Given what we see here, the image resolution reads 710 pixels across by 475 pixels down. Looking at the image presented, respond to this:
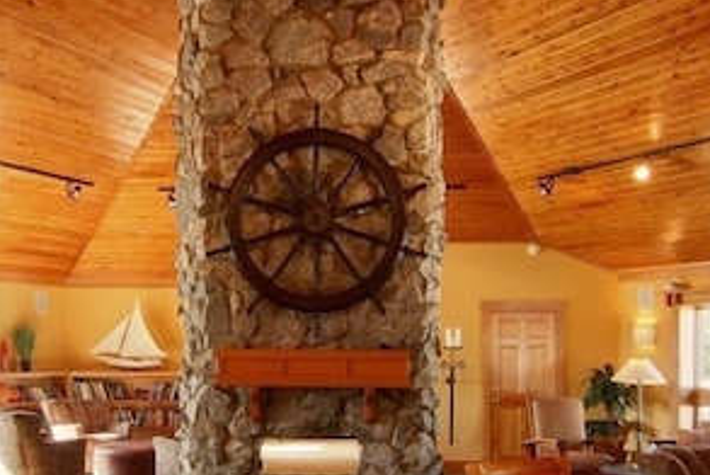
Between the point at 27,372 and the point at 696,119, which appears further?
the point at 27,372

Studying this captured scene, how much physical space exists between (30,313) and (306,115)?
6.29 m

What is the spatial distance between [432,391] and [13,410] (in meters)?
4.63

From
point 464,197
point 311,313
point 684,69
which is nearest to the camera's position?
point 311,313

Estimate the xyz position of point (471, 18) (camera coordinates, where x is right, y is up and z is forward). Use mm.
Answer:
(872, 1666, 7181)

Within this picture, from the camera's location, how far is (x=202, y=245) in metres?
5.30

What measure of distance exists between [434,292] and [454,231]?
4.96 m

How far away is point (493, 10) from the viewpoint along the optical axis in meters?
7.01

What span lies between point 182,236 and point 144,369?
5.08 m

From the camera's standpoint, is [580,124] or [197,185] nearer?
[197,185]

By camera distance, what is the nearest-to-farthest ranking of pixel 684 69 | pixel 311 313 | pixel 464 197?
pixel 311 313 → pixel 684 69 → pixel 464 197

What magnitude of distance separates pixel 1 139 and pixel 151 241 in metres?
2.75

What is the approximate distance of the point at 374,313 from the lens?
17.4ft

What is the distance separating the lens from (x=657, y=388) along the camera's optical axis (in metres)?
10.3

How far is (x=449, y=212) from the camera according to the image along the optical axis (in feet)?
32.9

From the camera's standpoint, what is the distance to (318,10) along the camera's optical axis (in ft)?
18.2

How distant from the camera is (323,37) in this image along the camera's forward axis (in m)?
5.52

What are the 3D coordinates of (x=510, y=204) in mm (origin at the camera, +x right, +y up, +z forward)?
(1664, 328, 9933)

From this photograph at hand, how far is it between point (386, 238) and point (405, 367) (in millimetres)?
775

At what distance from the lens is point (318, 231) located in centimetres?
529

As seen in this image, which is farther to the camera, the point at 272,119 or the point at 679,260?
the point at 679,260

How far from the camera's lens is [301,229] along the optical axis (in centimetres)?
529

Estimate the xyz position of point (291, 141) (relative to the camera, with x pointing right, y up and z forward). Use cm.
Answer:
(-39, 56, 533)
